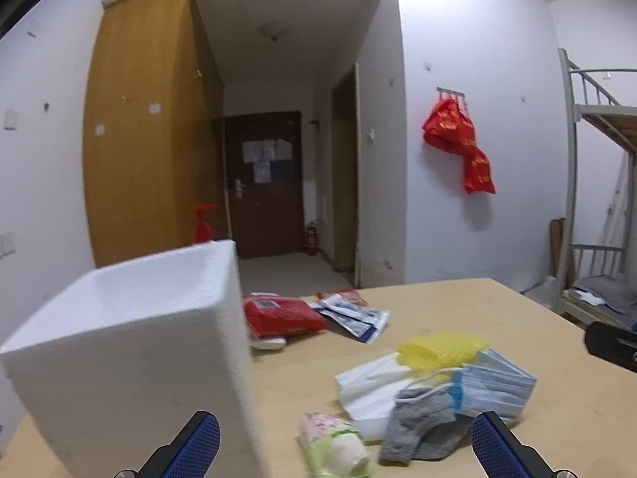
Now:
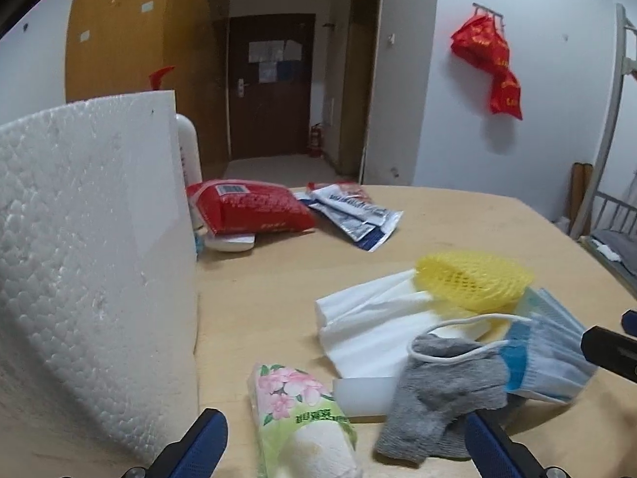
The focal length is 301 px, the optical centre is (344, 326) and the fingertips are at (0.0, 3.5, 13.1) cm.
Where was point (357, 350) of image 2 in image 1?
[364, 404]
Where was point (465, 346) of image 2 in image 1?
[426, 390]
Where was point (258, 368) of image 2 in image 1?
[305, 415]
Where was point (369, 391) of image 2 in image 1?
[373, 426]
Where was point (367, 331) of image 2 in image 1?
[370, 393]
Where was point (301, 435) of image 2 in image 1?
[334, 443]
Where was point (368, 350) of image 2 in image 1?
[371, 404]
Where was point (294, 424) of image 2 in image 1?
[330, 438]
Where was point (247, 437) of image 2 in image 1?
[299, 458]
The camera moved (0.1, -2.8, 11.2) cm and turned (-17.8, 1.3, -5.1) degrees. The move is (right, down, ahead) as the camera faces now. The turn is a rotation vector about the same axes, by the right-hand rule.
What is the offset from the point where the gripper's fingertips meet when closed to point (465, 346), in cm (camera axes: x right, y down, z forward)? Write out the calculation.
Match in image 1: (426, 390)
Lens distortion: small
Corrected for the turn = (426, 390) rotated by (17.8, -1.3, 5.1) degrees = (415, 302)
Disparity in x = 415 - 465 = -50 px
Pixels from centre = 415 - 344 = 71 px
Depth = (focal length * move right - pixels from centre * move ahead) / disparity = (301 * 0.1 - 71 * 11.2) / (-50) = (30.1 - 795.2) / (-50) = -765.1 / (-50) = 15.3 cm
Right of the camera ≈ 6.5 cm
Down from the camera ≈ 1.1 cm
From the fingertips = (right, down, depth) - fingertips = (6.5, 1.1, 15.3) - (0.0, 3.5, 13.1) = (6.5, -2.4, 2.2) cm
If I closed now, would that point be between the fingertips? no
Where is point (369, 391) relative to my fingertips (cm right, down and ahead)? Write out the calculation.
Match in image 1: (373, 426)
Lens distortion: small
Corrected for the turn = (373, 426) rotated by (17.8, -1.3, 5.1) degrees = (360, 331)
Disparity in y = 331 - 391 = -60 px
Pixels from centre = 331 - 326 = 5 px
Depth = (focal length * move down - pixels from centre * move ahead) / disparity = (301 * (-2.8) - 5 * 11.2) / (-60) = (-842.8 - 56) / (-60) = -898.8 / (-60) = 15.0 cm
Right of the camera = (x - centre x) * depth / focal length = (369 - 344) * 15.0 / 301 = 1.2 cm
Down from the camera = (y - centre y) * depth / focal length = (391 - 326) * 15.0 / 301 = 3.2 cm
From the fingertips = (right, down, depth) - fingertips = (1.2, 3.2, 15.0) - (0.0, 3.5, 13.1) = (1.2, -0.3, 1.9) cm
If I closed now, would that point be between the fingertips? no
